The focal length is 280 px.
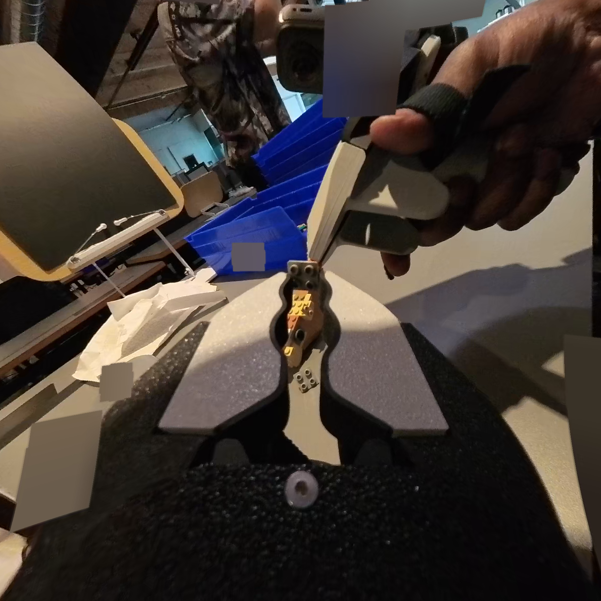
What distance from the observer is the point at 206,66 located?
43.12 inches

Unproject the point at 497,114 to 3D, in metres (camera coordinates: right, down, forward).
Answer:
(0.100, -0.093, 0.138)

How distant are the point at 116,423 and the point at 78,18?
14.747ft

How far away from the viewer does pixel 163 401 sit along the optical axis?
6.9 centimetres

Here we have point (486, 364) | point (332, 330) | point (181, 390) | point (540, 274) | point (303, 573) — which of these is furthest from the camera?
point (540, 274)

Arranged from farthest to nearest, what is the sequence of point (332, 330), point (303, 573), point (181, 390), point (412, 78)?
point (412, 78)
point (332, 330)
point (181, 390)
point (303, 573)

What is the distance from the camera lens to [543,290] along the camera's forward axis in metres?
0.207

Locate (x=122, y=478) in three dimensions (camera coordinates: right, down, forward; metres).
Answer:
(-0.034, 0.034, 0.055)

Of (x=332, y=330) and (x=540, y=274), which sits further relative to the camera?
(x=540, y=274)

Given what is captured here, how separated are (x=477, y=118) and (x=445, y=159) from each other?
20 millimetres

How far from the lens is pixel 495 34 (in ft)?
0.424

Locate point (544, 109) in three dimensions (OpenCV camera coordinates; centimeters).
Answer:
(12.9, -10.0, 14.4)

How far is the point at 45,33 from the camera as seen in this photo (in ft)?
9.912

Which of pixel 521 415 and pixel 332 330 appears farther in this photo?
pixel 521 415

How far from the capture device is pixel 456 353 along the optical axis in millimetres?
197

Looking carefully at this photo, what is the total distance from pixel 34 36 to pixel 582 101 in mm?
4315

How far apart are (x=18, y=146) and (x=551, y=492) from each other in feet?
2.779

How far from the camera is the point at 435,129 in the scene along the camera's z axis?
12.5cm

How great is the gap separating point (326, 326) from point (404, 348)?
28 millimetres

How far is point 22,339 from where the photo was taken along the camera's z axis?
5.357 ft

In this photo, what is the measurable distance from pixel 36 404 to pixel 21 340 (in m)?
1.687

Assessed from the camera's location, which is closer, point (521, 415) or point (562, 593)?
point (562, 593)

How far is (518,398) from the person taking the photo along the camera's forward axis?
15.6 centimetres
